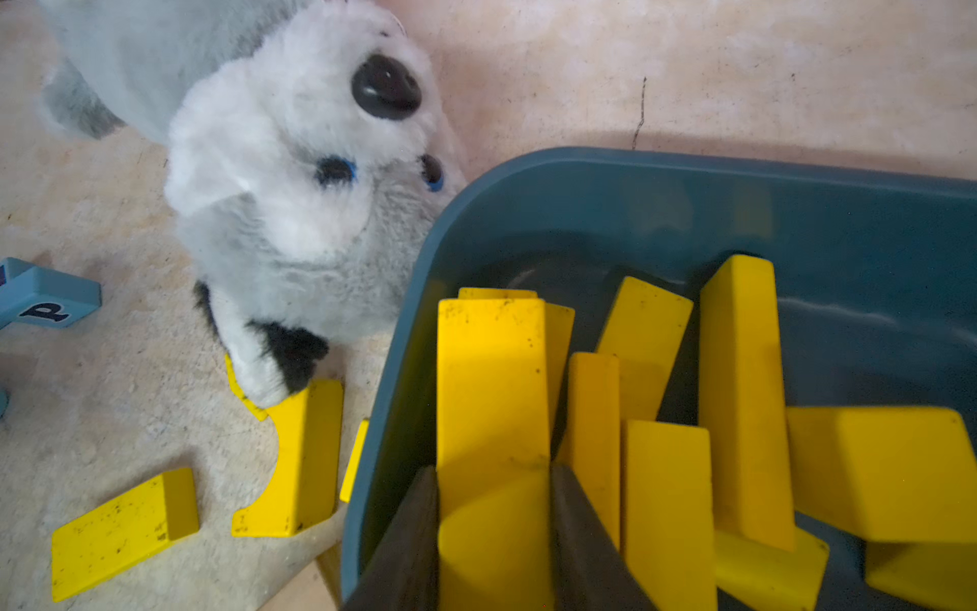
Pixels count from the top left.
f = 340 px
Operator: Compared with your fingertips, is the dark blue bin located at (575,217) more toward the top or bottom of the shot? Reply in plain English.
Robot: The dark blue bin located at (575,217) is closer to the top edge than the fingertips.
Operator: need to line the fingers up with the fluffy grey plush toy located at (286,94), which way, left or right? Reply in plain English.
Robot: Compared with the jaws, the fluffy grey plush toy located at (286,94) is off to the left.
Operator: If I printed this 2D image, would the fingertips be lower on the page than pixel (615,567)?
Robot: No.
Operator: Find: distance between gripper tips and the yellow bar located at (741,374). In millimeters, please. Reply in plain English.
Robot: The straight-line distance between the gripper tips and the yellow bar located at (741,374) is 88 millimeters.
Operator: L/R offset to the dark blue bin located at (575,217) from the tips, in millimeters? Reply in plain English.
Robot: The horizontal offset in the image from the tool tip to the dark blue bin located at (575,217) is 33 millimeters to the right.
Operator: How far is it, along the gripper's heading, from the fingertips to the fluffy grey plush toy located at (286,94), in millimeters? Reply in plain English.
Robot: Measured along the approach axis, the fingertips are short of the fluffy grey plush toy located at (286,94) by 55 millimeters.
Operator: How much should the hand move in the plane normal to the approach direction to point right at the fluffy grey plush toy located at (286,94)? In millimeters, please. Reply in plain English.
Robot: The sideways and vertical offset from the gripper's axis to the fluffy grey plush toy located at (286,94) is 63 millimeters to the left and 94 millimeters up.
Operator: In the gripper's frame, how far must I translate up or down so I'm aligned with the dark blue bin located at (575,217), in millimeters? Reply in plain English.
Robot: The up/down offset of the dark blue bin located at (575,217) from the tool axis, in the gripper frame, is 54 millimeters up.
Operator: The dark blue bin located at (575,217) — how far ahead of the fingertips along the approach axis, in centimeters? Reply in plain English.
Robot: Along the tool axis, the dark blue bin located at (575,217) sits beyond the tool tip by 7.8 centimeters.
